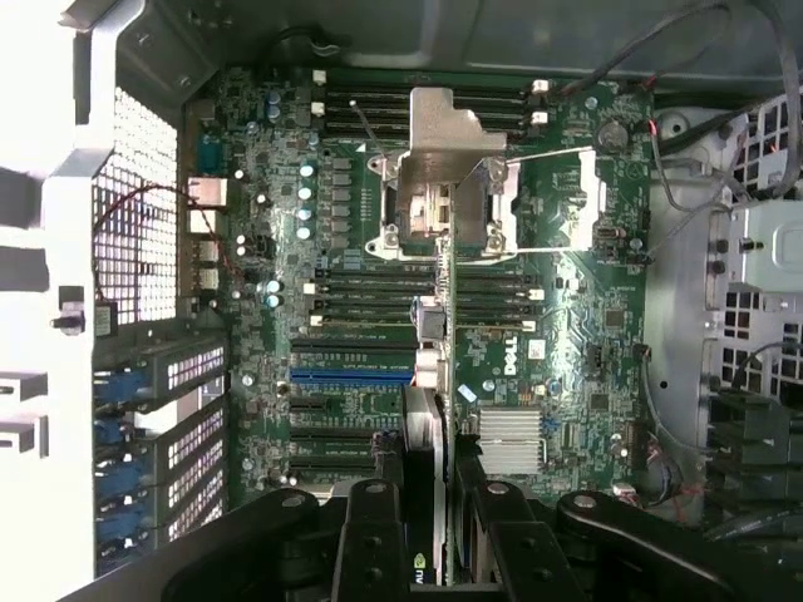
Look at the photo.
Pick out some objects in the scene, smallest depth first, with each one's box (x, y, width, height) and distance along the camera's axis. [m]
1. black cable: [704, 507, 99, 34], 0.267 m
2. black cable: [256, 25, 83, 49], 0.291 m
3. black cable: [731, 341, 72, 49], 0.323 m
4. green computer motherboard: [203, 69, 448, 438], 0.331 m
5. silver heatsink: [479, 408, 64, 67], 0.337 m
6. black cable: [644, 434, 39, 74], 0.342 m
7. black cable: [659, 100, 101, 57], 0.347 m

